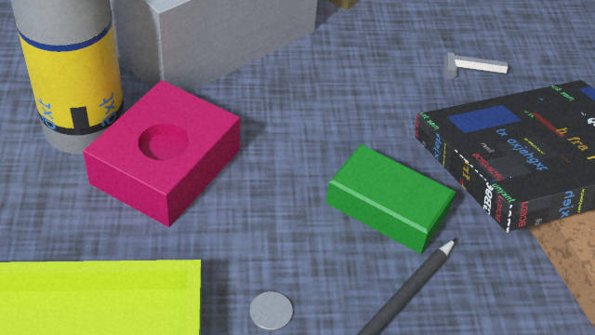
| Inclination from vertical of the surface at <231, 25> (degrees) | 0° |
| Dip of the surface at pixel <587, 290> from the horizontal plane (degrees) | 90° |
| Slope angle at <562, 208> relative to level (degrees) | 73° |
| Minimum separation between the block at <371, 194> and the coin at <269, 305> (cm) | 6 centimetres |
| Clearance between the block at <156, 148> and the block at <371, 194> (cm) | 6 centimetres |
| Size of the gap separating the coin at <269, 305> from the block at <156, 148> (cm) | 6 centimetres |
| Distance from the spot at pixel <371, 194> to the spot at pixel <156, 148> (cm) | 12 centimetres |
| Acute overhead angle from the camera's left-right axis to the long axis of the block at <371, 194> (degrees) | 33° |
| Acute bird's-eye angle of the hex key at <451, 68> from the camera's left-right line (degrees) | 7° |
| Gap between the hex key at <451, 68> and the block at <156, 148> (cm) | 14 centimetres |
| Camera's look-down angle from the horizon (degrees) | 48° |
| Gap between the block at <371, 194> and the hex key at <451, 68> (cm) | 10 centimetres |
